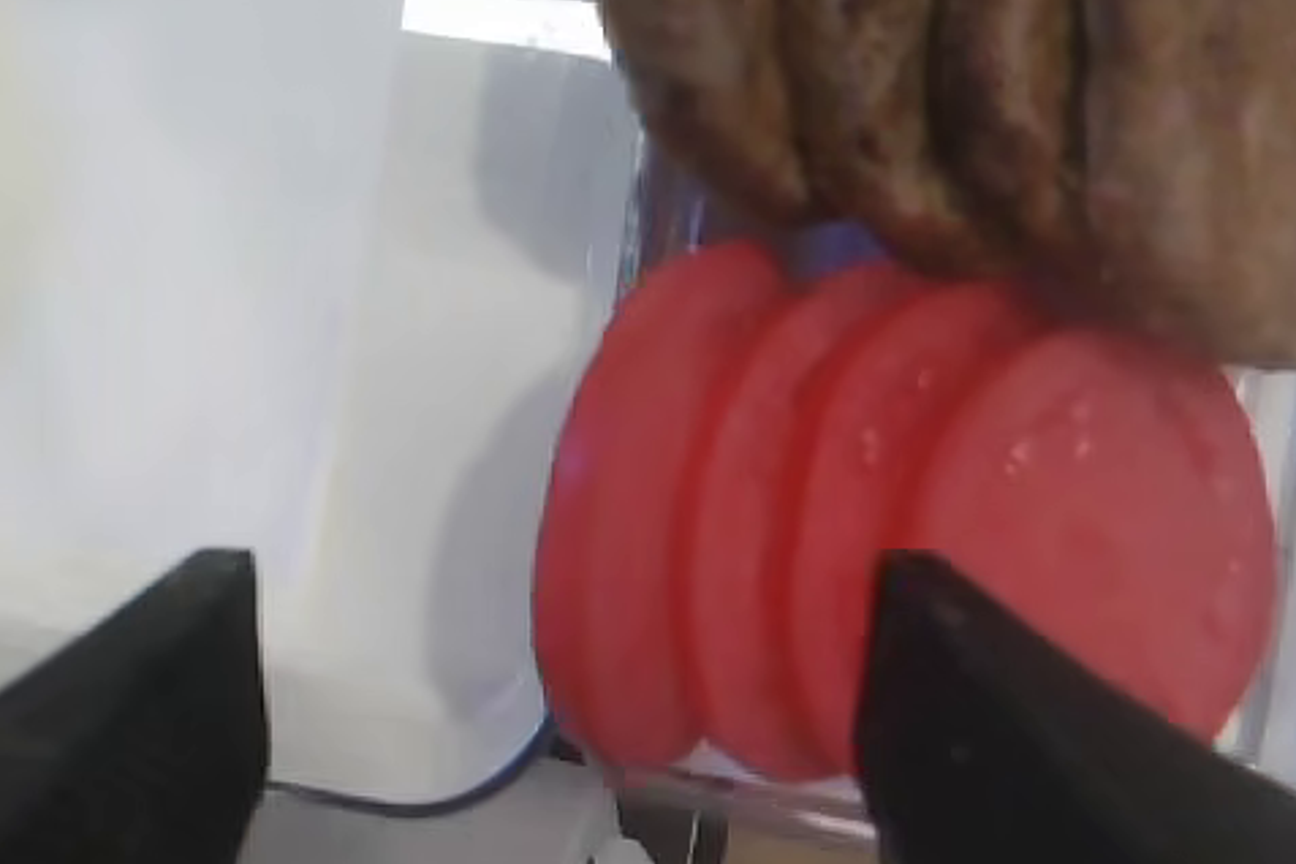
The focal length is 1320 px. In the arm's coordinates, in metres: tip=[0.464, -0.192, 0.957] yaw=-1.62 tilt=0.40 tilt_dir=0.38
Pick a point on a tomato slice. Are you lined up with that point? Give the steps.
Tomato slice: at (604, 552)
Where the gripper would land: (628, 563)
Gap right in the picture: about -0.003 m
Gap up in the picture: about 0.002 m
Picture right, in the arm's axes = (cos(yaw), sin(yaw)) = (cos(-1.62), sin(-1.62)) = (-0.049, -0.999)
Picture up, in the arm's axes = (-sin(yaw), cos(yaw)) = (0.999, -0.049)
Move = gap right * picture right + gap up * picture up = -0.003 * (-0.049, -0.999) + 0.002 * (0.999, -0.049) = (0.002, 0.003) m
New position = tip + move = (0.464, -0.192) + (0.002, 0.003) = (0.466, -0.189) m
Length of the move = sqrt(0.002^2 + 0.003^2) = 0.004 m
Lined up (within 0.02 m)? 0.004 < 0.02, so yes
